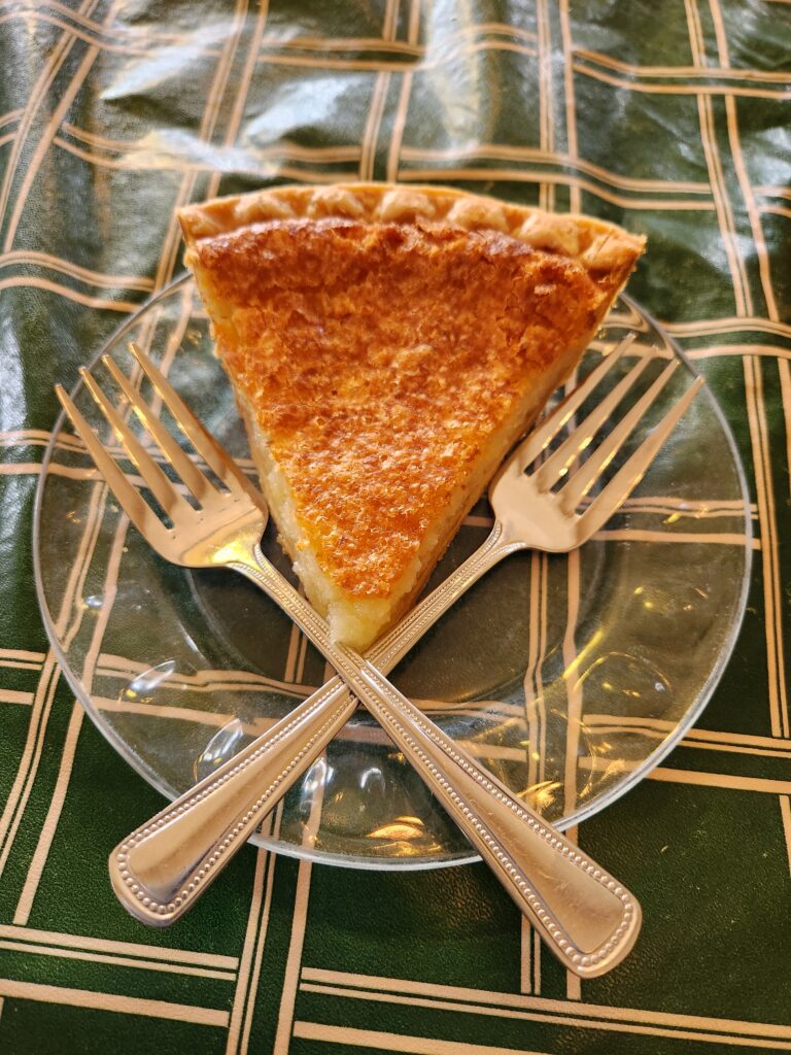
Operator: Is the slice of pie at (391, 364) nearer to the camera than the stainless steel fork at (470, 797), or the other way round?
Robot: The closer one is the stainless steel fork.
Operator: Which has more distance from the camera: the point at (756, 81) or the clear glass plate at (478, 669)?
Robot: The point at (756, 81) lies farther out.
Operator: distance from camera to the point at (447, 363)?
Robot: I'd say 34.2 centimeters.
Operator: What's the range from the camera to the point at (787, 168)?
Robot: Depth: 42.7 centimeters.
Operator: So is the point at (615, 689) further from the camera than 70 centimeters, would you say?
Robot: no
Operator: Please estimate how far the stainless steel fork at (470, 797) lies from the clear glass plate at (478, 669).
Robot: Best guess: 4.3 centimeters.
